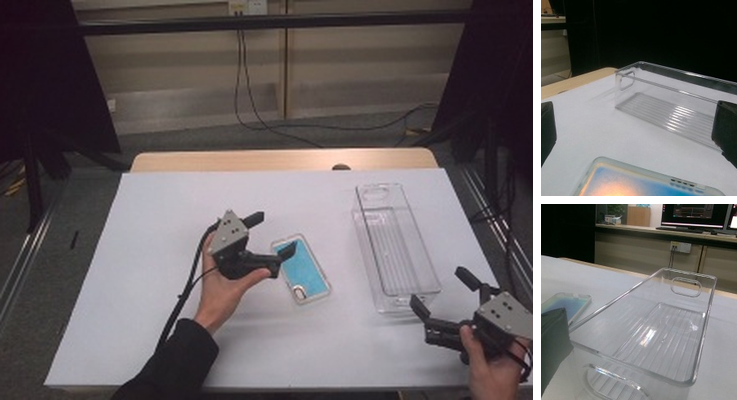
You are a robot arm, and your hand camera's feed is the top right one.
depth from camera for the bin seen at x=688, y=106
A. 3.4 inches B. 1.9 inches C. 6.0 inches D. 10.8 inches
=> D
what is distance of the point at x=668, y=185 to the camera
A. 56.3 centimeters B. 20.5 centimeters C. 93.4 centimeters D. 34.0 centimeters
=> B
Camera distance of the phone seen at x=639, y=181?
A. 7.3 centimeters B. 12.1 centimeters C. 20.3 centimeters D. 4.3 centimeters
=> C
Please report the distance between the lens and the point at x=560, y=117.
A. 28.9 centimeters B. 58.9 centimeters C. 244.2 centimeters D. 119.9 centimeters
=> A
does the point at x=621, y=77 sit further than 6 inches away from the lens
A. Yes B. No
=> A
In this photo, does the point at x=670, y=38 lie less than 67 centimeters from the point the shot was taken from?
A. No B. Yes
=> A
